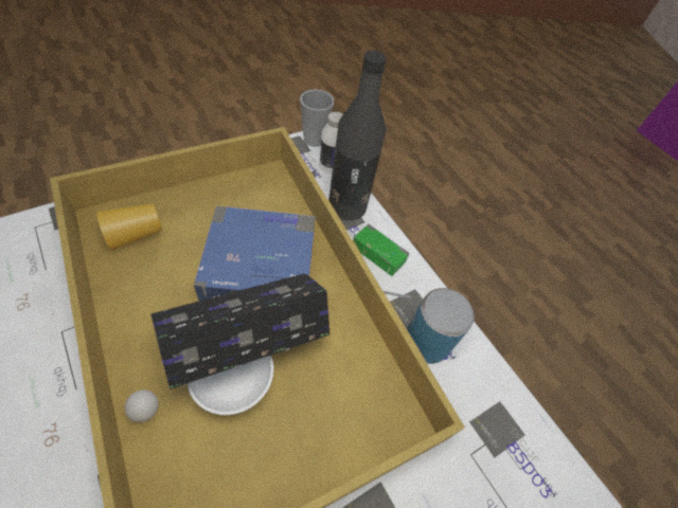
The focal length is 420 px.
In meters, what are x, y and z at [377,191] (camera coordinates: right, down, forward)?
(0.179, -0.292, 1.965)

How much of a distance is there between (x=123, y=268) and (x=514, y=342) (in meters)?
1.388

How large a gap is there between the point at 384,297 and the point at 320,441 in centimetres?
21.4

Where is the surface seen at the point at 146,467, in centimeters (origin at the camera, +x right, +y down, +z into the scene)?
(-23.8, 26.5, 52.7)

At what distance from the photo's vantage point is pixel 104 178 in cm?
71.3

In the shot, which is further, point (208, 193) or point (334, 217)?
point (208, 193)

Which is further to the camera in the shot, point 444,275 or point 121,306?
point 444,275

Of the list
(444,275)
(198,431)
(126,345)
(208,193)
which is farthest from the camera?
(444,275)

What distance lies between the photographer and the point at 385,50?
267.7cm

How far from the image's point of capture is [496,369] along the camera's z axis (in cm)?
65.4

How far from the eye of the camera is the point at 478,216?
6.369ft

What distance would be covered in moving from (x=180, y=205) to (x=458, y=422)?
57.8 centimetres

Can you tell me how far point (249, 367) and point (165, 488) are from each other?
173mm

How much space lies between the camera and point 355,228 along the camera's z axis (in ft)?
2.575

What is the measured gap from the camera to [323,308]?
0.565 metres

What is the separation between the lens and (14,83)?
212.4cm

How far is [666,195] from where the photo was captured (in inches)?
85.31

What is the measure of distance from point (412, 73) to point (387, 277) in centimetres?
217.9

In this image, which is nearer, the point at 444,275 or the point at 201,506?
the point at 201,506

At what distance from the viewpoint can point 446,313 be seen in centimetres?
57.4

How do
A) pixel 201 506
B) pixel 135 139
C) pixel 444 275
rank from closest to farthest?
pixel 201 506 < pixel 444 275 < pixel 135 139

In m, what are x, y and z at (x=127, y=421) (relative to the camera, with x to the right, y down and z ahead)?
(-0.276, 0.219, 0.554)

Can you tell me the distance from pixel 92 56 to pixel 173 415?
2450 mm
